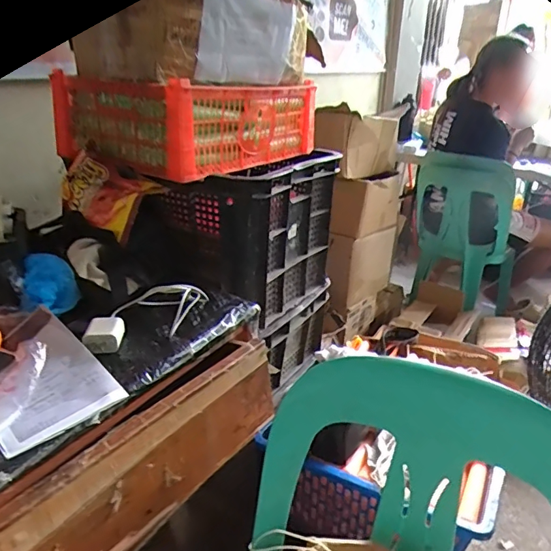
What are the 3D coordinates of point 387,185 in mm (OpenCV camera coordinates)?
(387, -312, 1648)

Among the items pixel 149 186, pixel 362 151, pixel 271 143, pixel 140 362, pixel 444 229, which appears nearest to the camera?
pixel 140 362

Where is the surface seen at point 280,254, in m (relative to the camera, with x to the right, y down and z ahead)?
(0.009, -0.039, 0.902)

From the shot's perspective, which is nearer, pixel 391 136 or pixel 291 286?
pixel 291 286

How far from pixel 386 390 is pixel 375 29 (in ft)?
7.921

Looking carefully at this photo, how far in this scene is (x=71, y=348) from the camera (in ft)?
1.869

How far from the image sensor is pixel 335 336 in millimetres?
1526

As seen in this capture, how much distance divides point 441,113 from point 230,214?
1553 millimetres

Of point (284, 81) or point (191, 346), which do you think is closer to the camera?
point (191, 346)

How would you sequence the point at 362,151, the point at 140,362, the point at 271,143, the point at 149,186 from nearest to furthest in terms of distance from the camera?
the point at 140,362 < the point at 149,186 < the point at 271,143 < the point at 362,151

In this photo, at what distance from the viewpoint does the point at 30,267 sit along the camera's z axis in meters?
0.653

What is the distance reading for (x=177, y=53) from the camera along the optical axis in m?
0.832

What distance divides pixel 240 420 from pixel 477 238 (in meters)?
1.694

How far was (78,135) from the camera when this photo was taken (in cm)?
100.3

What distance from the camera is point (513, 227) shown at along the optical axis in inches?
78.54

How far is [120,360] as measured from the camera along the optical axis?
58.9cm

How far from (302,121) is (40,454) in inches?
33.96

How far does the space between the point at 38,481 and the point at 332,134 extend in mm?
1354

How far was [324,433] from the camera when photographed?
82.4 cm

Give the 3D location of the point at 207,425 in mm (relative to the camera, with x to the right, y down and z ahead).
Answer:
(-87, 191, 608)

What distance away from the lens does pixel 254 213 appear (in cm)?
79.7

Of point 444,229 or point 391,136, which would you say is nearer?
point 391,136

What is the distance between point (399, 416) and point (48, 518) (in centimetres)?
40.5
